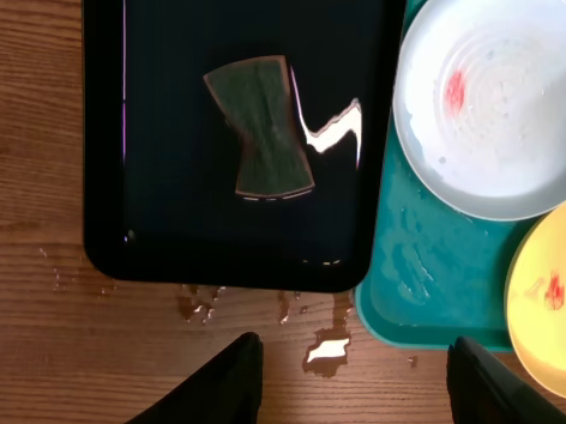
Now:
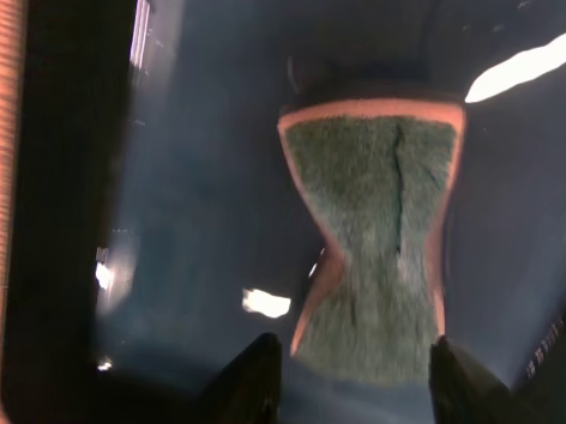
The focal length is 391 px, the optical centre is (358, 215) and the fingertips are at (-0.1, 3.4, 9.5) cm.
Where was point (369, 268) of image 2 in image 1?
[259, 131]
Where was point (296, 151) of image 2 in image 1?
[214, 85]
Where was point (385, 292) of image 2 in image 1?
[271, 143]
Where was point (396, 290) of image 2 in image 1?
[276, 143]
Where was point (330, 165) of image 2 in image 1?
[230, 85]
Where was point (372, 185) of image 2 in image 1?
[250, 92]
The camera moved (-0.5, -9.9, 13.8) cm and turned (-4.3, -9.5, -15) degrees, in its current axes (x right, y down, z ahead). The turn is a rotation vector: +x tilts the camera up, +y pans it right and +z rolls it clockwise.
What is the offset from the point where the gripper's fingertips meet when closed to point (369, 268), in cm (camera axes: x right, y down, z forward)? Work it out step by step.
In image 1: (259, 131)
Lens distortion: small
With the camera's turn undone = (259, 131) rotated by (4.3, 9.5, 15) degrees = (352, 88)
Parallax in y = 88 - 268 = -180 px
Pixels from centre = 88 - 215 = -127 px
Depth = (focal length * move down - pixels from centre * move ahead) / parallax = (391 * (-9.9) - (-127) * 13.8) / (-180) = (-3870.9 - (-1752.6)) / (-180) = -2118.3 / (-180) = 11.8 cm
Right of the camera = (x - centre x) * depth / focal length = (369 - 358) * 11.8 / 391 = 0.3 cm
Down from the camera = (y - centre y) * depth / focal length = (268 - 215) * 11.8 / 391 = 1.6 cm
Offset = (right, down, depth) - fingertips = (0.3, 1.6, 11.8) - (-0.1, 3.4, 9.5) = (0.4, -1.8, 2.3) cm
Between the fingers? no
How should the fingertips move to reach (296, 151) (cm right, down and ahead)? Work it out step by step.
In image 1: (214, 85)
Lens distortion: small
With the camera's turn undone = (214, 85) rotated by (4.3, 9.5, 15) degrees = (321, 33)
Parallax in y = 33 - 151 = -118 px
Pixels from centre = 33 - 215 = -182 px
Depth = (focal length * move down - pixels from centre * move ahead) / parallax = (391 * (-9.9) - (-182) * 13.8) / (-118) = (-3870.9 - (-2511.6)) / (-118) = -1359.3 / (-118) = 11.5 cm
Right of the camera = (x - centre x) * depth / focal length = (296 - 358) * 11.5 / 391 = -1.8 cm
Down from the camera = (y - centre y) * depth / focal length = (151 - 215) * 11.5 / 391 = -1.9 cm
Offset = (right, down, depth) - fingertips = (-1.8, -1.9, 11.5) - (-0.1, 3.4, 9.5) = (-1.7, -5.3, 2.0) cm
Between the fingers? no
